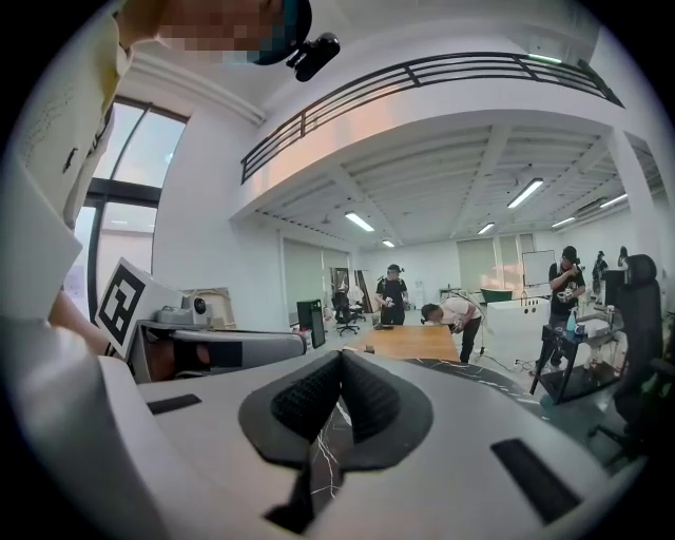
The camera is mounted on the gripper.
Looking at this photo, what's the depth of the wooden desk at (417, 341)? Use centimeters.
roughly 154 centimeters
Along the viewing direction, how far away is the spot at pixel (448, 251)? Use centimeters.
roughly 516 centimeters
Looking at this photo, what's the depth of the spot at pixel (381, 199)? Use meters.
roughly 2.82 meters
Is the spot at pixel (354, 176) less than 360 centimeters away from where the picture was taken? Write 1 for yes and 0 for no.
1
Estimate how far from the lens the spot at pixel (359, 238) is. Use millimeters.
roughly 5404 millimeters
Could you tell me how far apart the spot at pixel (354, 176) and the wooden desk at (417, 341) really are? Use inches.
roughly 89 inches
